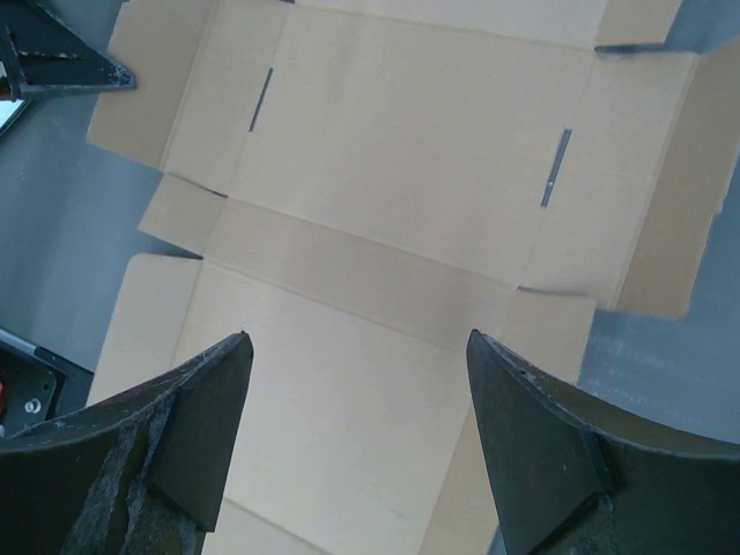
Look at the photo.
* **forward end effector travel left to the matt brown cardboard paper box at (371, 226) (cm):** 18.7
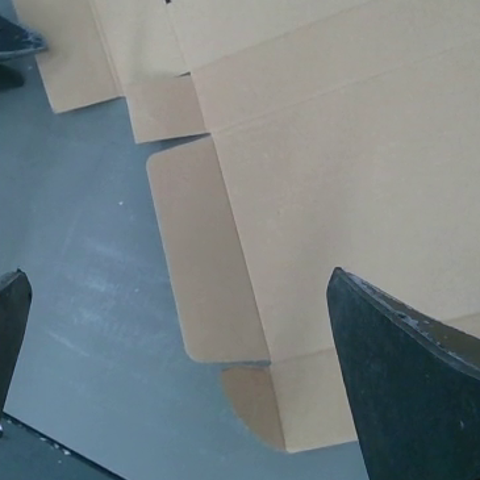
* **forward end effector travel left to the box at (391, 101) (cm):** 22.5
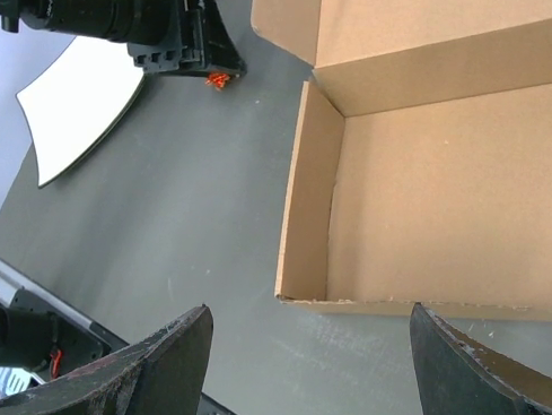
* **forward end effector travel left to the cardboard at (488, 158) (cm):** 19.2
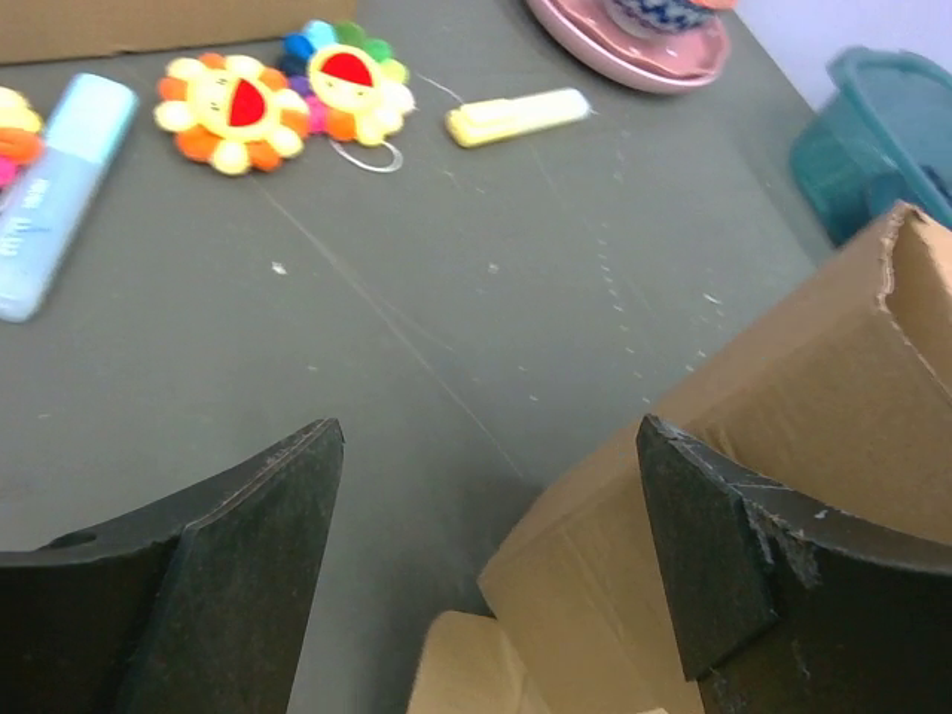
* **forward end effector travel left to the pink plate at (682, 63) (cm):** 40.8
